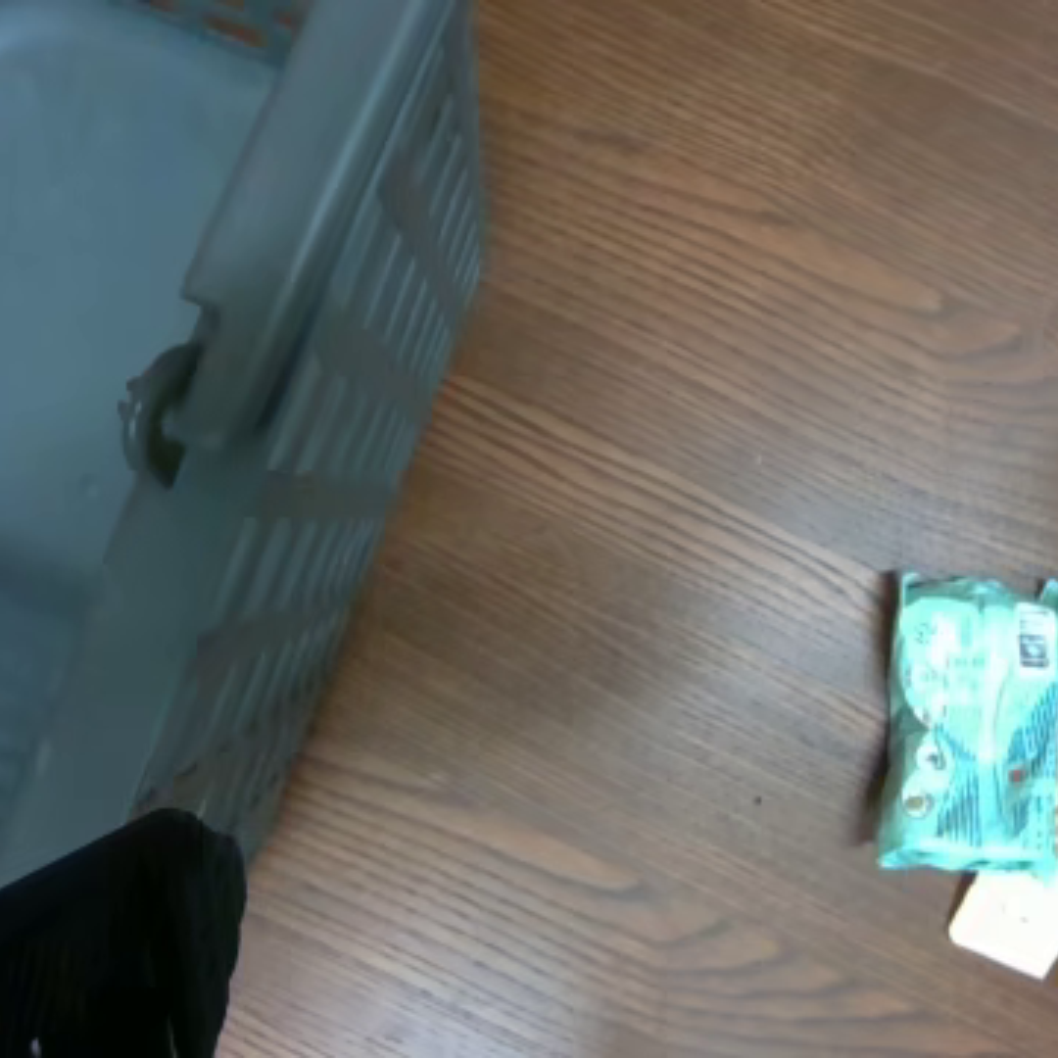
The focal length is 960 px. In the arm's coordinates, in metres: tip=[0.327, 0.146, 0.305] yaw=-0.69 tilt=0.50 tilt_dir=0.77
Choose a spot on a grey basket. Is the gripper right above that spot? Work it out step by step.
Grey basket: at (63, 186)
Where the gripper would land: (624, 640)
Gap right in the image ≈ -0.228 m
Gap up in the image ≈ 0.182 m
Image right, in the arm's axes = (cos(yaw), sin(yaw)) = (cos(-0.69), sin(-0.69)) = (0.771, -0.637)
Image up, in the arm's axes = (-sin(yaw), cos(yaw)) = (0.637, 0.771)
Move = gap right × image right + gap up × image up = -0.228 × (0.771, -0.637) + 0.182 × (0.637, 0.771) = (-0.060, 0.286) m
Target = tip + move = (0.327, 0.146) + (-0.060, 0.286) = (0.267, 0.432) m
Distance to move = √((-0.060)² + 0.286²) = 0.292 m
Lined up (within 0.02 m)? 0.292 ≥ 0.02, so no
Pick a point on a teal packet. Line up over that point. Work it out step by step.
Teal packet: at (983, 636)
Where the gripper would land: (624, 640)
Gap right in the image ≈ 0.146 m
Gap up in the image ≈ 0.004 m
Image right, in the arm's axes = (cos(yaw), sin(yaw)) = (cos(-0.69), sin(-0.69)) = (0.771, -0.637)
Image up, in the arm's axes = (-sin(yaw), cos(yaw)) = (0.637, 0.771)
Move = gap right × image right + gap up × image up = 0.146 × (0.771, -0.637) + 0.004 × (0.637, 0.771) = (0.115, -0.090) m
Target = tip + move = (0.327, 0.146) + (0.115, -0.090) = (0.442, 0.056) m
Distance to move = √(0.115² + (-0.090)²) = 0.146 m
Already lined up (within 0.02 m)? 0.146 ≥ 0.02, so no
